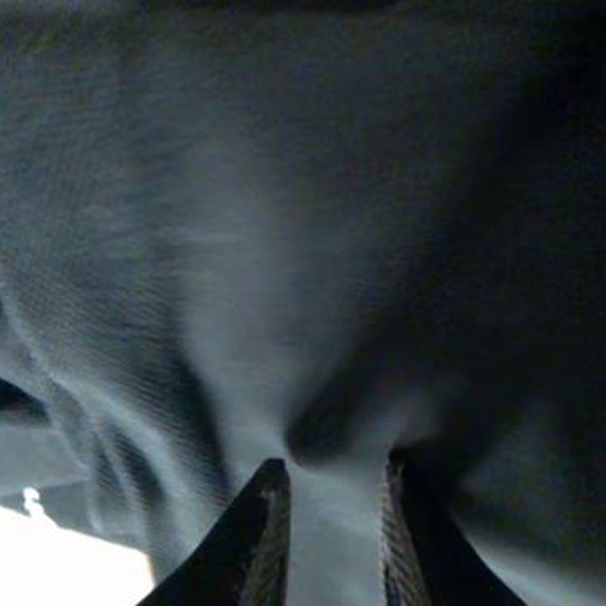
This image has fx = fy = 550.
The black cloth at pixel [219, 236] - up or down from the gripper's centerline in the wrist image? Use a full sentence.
In the camera picture, the jaws need to travel toward the black cloth at pixel [219, 236] by going up.
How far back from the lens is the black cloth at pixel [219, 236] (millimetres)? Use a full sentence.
The estimated depth of the black cloth at pixel [219, 236] from the camera is 95 millimeters.
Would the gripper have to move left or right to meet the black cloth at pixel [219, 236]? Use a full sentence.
Relative to my fingers, the black cloth at pixel [219, 236] is on my left.
